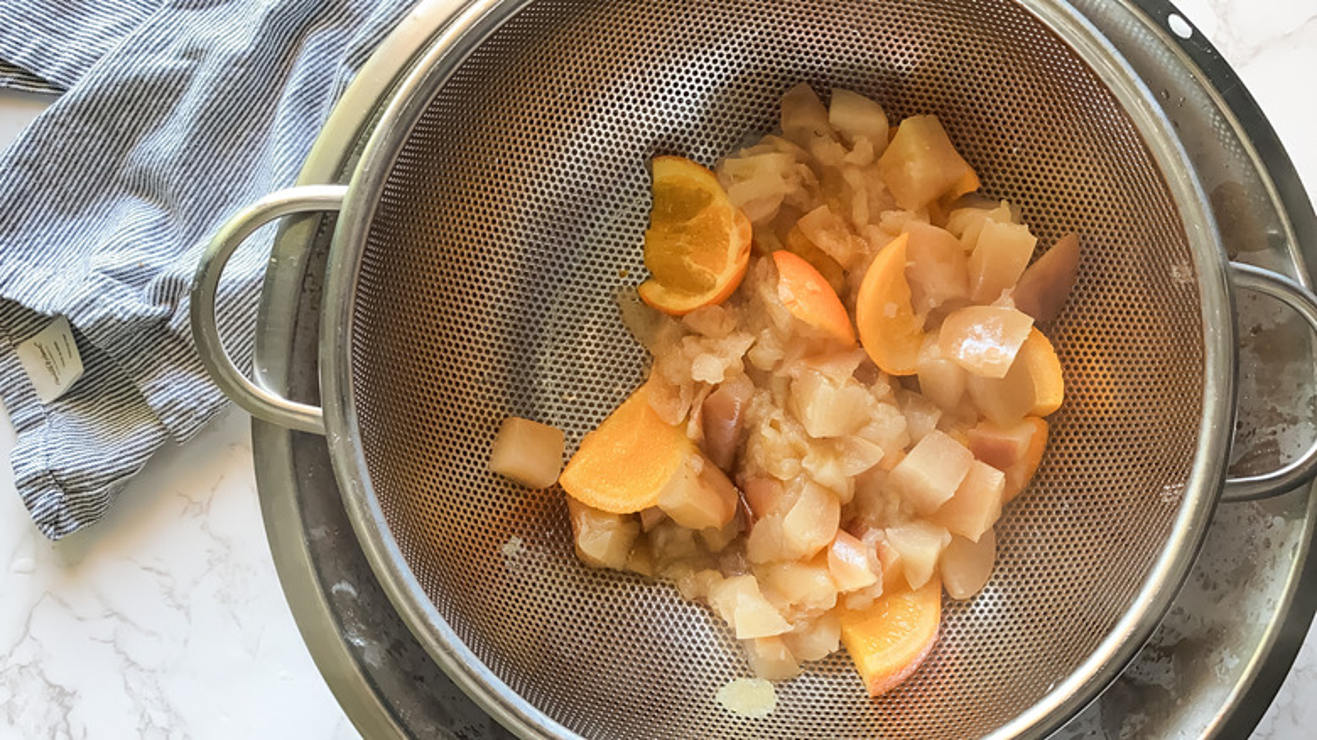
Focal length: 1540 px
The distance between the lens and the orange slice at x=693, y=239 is 19.7 inches.
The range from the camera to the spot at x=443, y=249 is 19.2 inches.
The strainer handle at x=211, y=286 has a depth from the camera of 16.9 inches.
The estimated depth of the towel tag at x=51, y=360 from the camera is 20.6 inches.
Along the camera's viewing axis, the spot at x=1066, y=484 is 19.4 inches out.
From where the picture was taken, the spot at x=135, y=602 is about 20.6 inches away.
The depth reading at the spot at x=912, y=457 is 18.9 inches.
